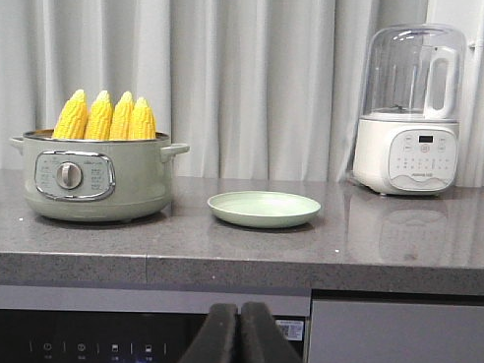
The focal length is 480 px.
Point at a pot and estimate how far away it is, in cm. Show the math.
Position in the image: (78, 179)
Edge pixels: (24, 174), (171, 178)
Size in the image = sqrt((171 - 24)^2 + (178 - 174)^2) = 147 px
Actual size ≈ 23.1 cm
Depth = focal length * actual size / size in the image = 480 * 23.1 / 147 = 75.4 cm
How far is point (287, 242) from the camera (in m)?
0.724
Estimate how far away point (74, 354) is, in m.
0.694
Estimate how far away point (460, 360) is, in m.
0.688
